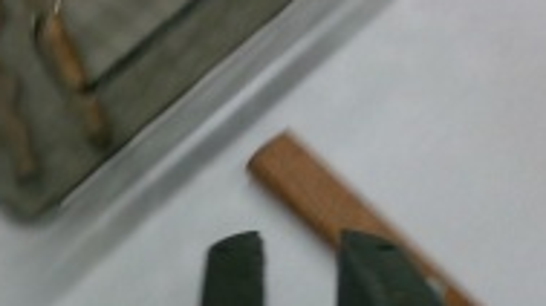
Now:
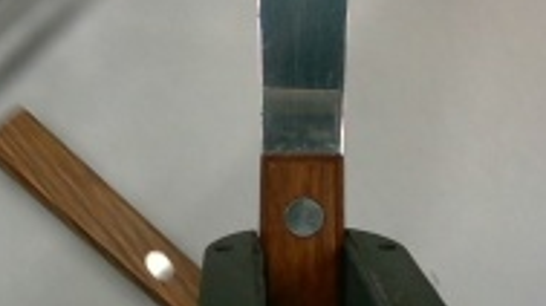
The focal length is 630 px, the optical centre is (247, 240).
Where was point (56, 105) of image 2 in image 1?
[311, 131]
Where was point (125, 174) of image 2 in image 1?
[381, 200]
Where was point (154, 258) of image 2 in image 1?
hidden
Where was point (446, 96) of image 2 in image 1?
out of view
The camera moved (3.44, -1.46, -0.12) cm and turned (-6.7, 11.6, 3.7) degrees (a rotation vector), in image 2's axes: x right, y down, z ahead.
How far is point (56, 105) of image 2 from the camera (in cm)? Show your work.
Same point in image 1: (311, 131)
Lens distortion: small
Corrected for the turn = (311, 131) rotated by (6.7, -11.6, -3.7) degrees = (173, 53)
Disparity in x = 173 − 56 = 117 px
Pixels from centre = 173 − 247 = -74 px
Depth = (focal length × move right − pixels from centre × move ahead) ÷ disparity = (630 × 3.44 − (-74) × (-0.12)) ÷ 117 = (2167.2 − 8.88) ÷ 117 = 2158.32 ÷ 117 = 18.4 cm
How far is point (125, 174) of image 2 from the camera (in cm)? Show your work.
Same point in image 1: (381, 200)
Lens distortion: small
Corrected for the turn = (381, 200) rotated by (6.7, -11.6, -3.7) degrees = (247, 122)
Disparity in x = 247 − 125 = 122 px
Pixels from centre = 247 − 247 = 0 px
Depth = (focal length × move right − pixels from centre × move ahead) ÷ disparity = (630 × 3.44 − 0 × (-0.12)) ÷ 122 = (2167.2 − 0) ÷ 122 = 2167.2 ÷ 122 = 17.8 cm
